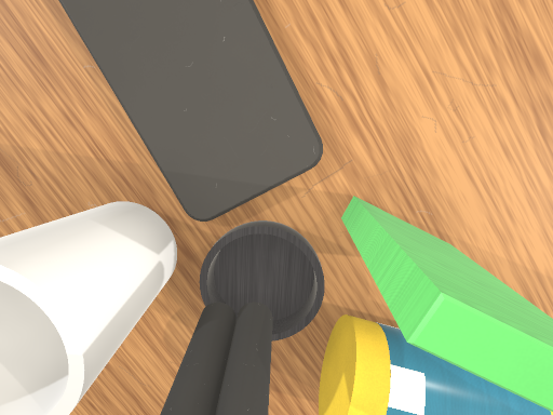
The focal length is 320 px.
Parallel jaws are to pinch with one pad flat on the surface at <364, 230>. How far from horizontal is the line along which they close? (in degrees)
0
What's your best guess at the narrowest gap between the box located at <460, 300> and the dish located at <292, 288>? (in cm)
2.0
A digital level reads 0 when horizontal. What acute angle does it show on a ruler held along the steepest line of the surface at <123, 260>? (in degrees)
88
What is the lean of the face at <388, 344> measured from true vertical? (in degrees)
14
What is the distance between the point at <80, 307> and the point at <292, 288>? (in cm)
10.4
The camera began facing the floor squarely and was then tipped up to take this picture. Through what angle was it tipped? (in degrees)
14
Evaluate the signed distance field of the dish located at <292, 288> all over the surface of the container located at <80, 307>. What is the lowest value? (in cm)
1.7
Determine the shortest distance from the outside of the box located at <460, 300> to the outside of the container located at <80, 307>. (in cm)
8.7
